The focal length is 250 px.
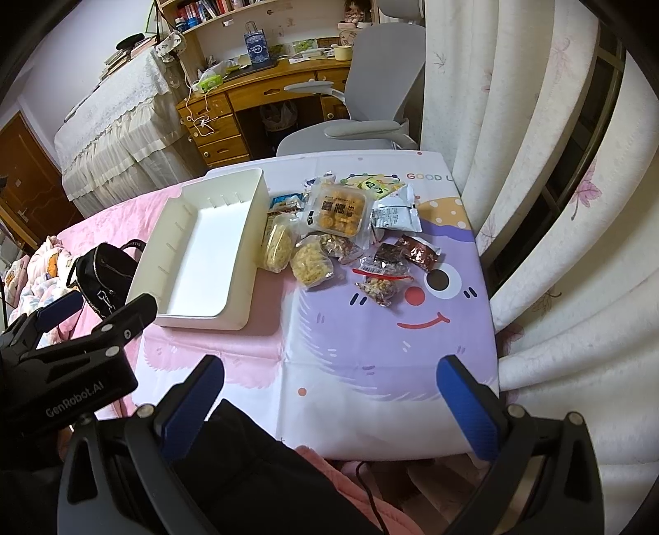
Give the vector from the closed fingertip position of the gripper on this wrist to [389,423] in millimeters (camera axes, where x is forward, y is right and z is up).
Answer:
(176, 81, -158)

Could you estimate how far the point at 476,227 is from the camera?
17.17 inches

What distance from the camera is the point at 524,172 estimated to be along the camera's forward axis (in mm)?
231

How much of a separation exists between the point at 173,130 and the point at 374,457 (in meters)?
1.799

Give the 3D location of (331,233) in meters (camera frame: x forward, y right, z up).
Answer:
(0.419, 0.002, 0.084)

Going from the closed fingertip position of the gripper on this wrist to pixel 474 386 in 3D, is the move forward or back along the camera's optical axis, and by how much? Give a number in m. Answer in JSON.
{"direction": "back", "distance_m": 0.046}

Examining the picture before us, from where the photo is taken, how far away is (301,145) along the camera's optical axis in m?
0.957

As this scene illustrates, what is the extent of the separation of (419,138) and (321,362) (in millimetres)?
812

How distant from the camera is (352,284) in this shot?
408mm

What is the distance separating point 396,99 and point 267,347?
2.664 ft

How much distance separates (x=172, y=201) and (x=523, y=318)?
777 mm

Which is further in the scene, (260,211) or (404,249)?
(260,211)

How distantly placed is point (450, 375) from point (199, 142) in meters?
1.698

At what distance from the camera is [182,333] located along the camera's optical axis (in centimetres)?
40.6

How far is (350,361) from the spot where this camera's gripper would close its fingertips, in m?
0.237

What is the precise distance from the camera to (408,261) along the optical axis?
41.6 cm

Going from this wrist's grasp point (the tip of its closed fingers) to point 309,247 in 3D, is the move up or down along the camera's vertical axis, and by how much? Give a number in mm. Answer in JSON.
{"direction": "up", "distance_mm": 96}

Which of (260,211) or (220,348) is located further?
(260,211)

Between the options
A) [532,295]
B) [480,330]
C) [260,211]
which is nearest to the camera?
[532,295]

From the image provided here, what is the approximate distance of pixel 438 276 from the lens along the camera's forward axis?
0.394m

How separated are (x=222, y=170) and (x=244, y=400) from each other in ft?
1.995

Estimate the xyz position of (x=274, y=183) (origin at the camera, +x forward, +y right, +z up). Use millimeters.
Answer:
(557, -134, 237)

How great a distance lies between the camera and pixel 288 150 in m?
0.963

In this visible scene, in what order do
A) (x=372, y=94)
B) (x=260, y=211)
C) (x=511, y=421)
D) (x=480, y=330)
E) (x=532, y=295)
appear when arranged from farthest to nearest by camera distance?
(x=372, y=94) → (x=260, y=211) → (x=480, y=330) → (x=532, y=295) → (x=511, y=421)

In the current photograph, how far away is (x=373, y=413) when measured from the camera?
0.315 meters

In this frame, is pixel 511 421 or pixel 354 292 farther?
pixel 354 292

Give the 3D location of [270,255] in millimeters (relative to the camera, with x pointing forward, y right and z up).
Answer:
(403, -98, 45)
